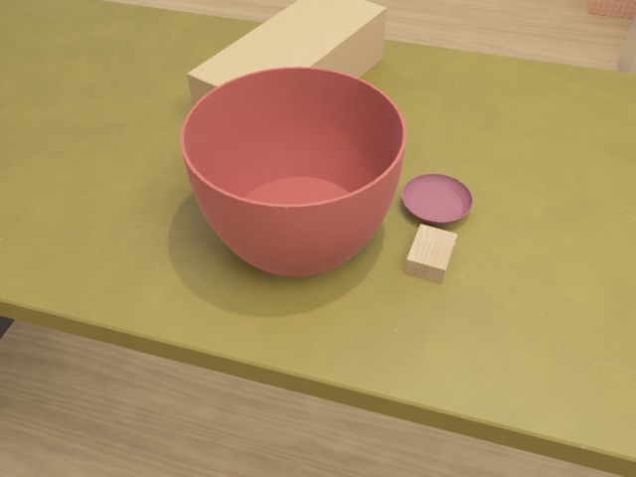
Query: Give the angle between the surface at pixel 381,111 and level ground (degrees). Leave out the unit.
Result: 88
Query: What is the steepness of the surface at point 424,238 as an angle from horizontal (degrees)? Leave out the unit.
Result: 0
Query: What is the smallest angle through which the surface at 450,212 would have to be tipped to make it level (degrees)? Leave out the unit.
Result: 0
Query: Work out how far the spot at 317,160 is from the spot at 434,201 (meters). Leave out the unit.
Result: 0.126
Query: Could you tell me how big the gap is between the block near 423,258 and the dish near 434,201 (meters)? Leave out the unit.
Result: 0.012
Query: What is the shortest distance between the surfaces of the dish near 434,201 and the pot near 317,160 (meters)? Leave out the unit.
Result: 0.027
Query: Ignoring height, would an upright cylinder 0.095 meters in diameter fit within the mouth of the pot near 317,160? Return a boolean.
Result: True
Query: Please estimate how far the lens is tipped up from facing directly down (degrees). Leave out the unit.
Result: 43
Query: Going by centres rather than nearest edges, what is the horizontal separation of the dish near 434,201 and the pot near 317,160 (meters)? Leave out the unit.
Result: 0.138
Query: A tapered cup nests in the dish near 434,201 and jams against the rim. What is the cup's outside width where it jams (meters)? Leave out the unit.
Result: 0.067
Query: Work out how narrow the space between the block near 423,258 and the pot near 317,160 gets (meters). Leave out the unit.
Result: 0.035
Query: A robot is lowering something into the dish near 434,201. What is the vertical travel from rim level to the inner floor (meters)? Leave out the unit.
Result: 0.010
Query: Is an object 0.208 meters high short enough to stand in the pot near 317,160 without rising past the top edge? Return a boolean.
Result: False
